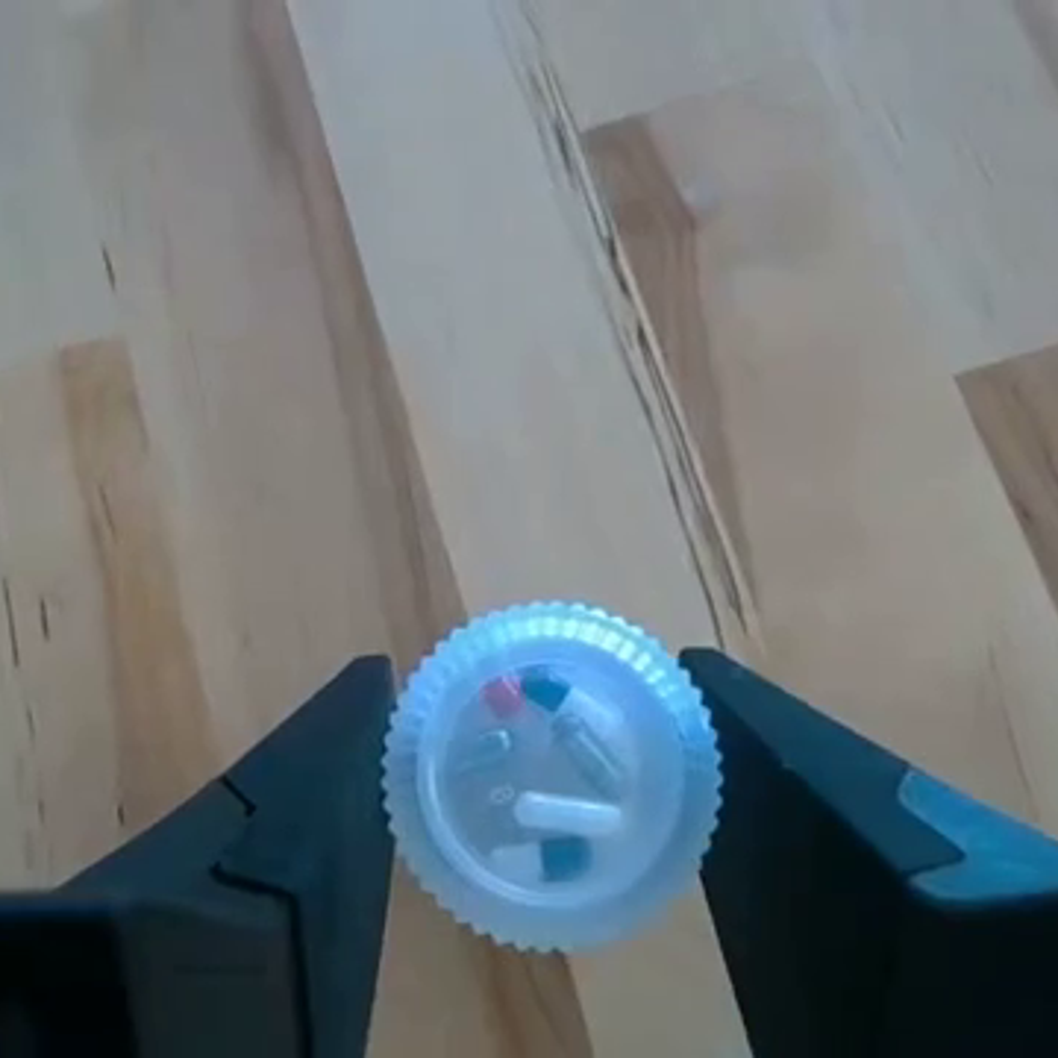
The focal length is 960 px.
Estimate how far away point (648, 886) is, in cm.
8.9
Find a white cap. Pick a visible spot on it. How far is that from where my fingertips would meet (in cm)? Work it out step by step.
Where the fingertips would meet: pixel (545, 691), depth ≈ 10.9 cm
White cap: pixel (553, 750), depth ≈ 9.0 cm
Ahead = object depth − fingertip depth = 9.0 − 10.9 = -1.9 cm
Right of the fingertips ≈ -0.1 cm
Down from the fingertips ≈ 0.2 cm
Straight-line distance = √(ahead² + right² + down²) = √((-1.9)² + (-0.1)² + 0.2²) = 1.9 cm
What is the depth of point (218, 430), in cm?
16.2
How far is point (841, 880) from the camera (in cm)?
6.7
